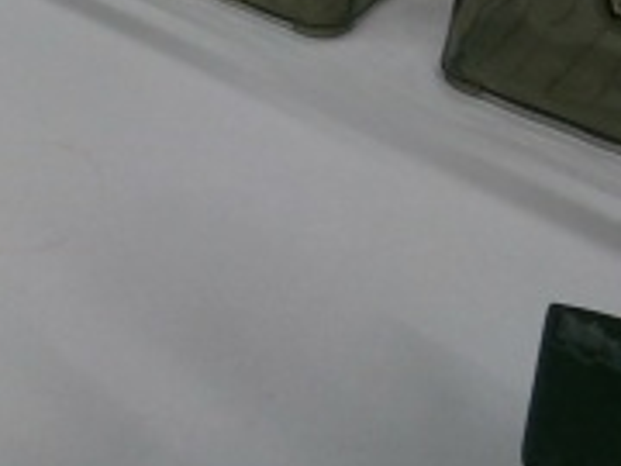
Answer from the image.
Tell me the distance from the viewpoint to the surface at (329, 260). Give it in m.

0.172

Length of the straight line joining the surface at (329, 260) and the surface at (32, 353) in m?

0.069

Find the distance between the surface at (350, 239) and the surface at (77, 350). Give it in m.

0.067

